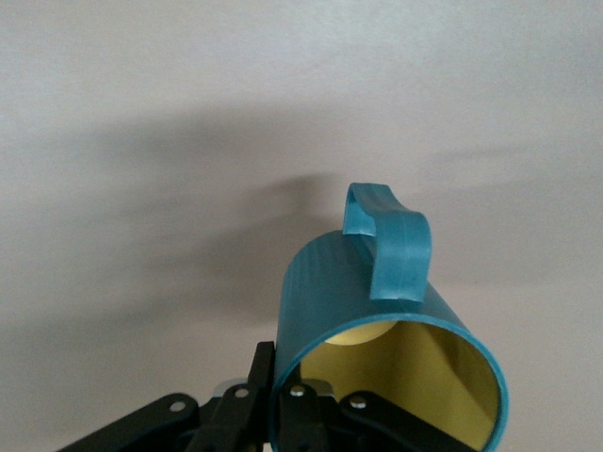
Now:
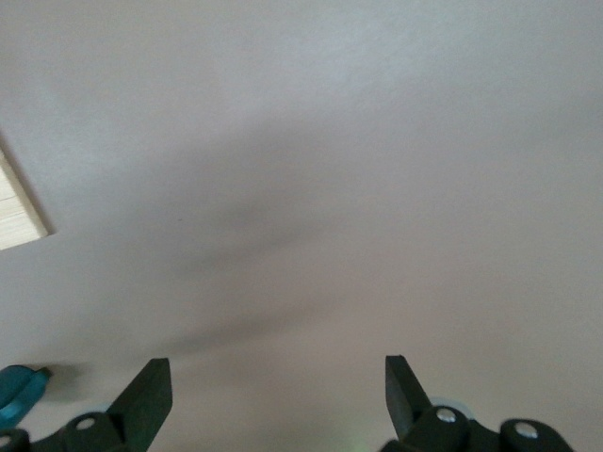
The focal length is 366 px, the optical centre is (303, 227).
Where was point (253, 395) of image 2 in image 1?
out of view
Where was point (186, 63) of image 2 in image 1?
out of view
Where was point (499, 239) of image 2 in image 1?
[533, 288]
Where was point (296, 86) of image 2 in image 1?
out of view
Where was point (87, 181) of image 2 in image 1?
out of view
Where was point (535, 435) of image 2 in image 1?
on the gripper
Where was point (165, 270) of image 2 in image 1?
out of view
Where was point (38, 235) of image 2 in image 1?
out of view
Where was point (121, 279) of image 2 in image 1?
out of view
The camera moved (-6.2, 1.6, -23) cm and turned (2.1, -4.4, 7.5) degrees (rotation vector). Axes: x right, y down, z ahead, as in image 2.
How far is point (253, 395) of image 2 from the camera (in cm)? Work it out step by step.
In image 1: out of view, so can't triangulate
Depth ≈ 60.4 cm
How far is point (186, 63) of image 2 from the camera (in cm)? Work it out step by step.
In image 1: out of view, so can't triangulate
Depth ≈ 42.7 cm
